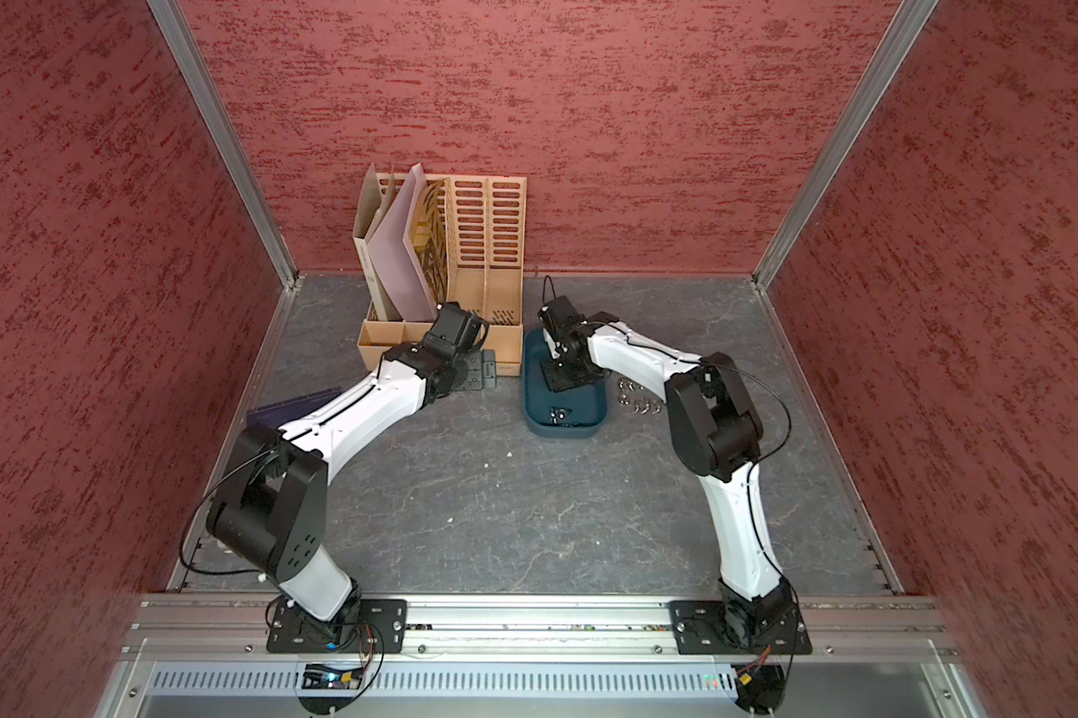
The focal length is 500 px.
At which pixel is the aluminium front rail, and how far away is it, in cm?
(437, 625), 77.3 cm
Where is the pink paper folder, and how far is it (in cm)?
(406, 285), 102.4 cm
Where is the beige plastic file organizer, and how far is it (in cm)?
(467, 235), 117.4 cm
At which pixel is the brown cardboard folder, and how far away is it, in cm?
(373, 199), 98.5 cm
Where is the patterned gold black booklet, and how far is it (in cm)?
(430, 238), 102.9 cm
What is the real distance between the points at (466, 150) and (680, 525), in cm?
81.1
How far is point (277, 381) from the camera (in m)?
1.04
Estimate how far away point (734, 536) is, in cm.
62.2
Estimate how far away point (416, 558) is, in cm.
82.3
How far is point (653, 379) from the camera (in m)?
0.65
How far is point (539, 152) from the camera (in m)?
1.00
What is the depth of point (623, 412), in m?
1.00
